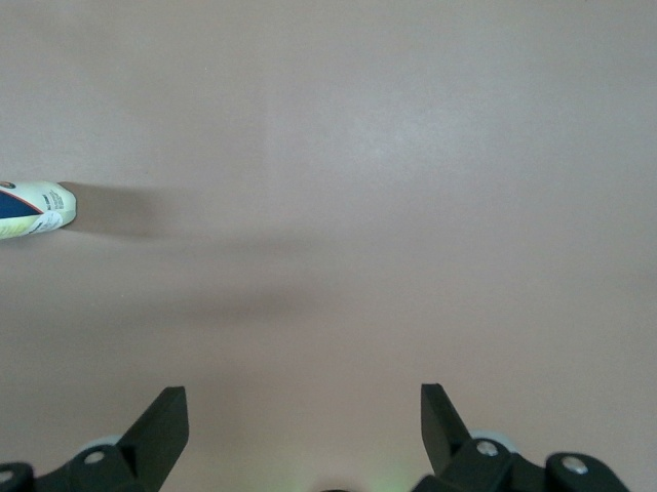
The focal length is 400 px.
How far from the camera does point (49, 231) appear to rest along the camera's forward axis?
628mm

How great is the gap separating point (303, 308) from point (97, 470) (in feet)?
1.811

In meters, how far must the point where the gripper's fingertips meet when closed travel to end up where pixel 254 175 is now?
0.491

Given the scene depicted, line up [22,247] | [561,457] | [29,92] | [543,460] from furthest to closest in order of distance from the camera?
[543,460] > [22,247] > [29,92] > [561,457]

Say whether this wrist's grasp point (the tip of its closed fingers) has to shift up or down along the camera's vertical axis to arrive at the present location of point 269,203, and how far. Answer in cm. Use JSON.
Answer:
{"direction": "up", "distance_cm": 12.9}

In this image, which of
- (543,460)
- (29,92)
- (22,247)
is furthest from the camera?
(543,460)

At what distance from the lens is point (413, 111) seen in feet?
1.948

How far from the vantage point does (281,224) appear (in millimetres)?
625

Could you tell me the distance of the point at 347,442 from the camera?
690 millimetres

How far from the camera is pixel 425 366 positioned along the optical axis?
665 millimetres

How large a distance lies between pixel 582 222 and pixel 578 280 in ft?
0.307

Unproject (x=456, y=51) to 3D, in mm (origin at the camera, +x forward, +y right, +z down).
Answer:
(579, 184, -288)

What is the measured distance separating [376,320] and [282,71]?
41.3cm

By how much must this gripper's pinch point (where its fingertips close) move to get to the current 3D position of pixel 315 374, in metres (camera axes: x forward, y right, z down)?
(0.504, -0.015, 0.154)

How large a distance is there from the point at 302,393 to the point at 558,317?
445 mm

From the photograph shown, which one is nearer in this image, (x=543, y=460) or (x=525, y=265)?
(x=525, y=265)

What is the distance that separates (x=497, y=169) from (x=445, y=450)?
0.566 metres

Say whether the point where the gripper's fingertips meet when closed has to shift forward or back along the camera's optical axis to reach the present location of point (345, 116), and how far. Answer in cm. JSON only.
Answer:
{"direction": "forward", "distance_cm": 43.2}

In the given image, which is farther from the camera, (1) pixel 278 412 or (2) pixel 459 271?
(1) pixel 278 412

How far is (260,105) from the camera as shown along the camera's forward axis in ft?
1.948

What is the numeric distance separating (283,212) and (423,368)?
347 mm

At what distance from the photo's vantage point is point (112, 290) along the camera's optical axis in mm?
645

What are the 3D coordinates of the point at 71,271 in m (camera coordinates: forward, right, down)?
(0.640, -0.422, 0.038)

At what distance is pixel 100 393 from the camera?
2.221ft

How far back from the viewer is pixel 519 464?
0.104 meters

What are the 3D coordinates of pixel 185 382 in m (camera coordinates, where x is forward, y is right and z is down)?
(0.673, -0.248, 0.231)
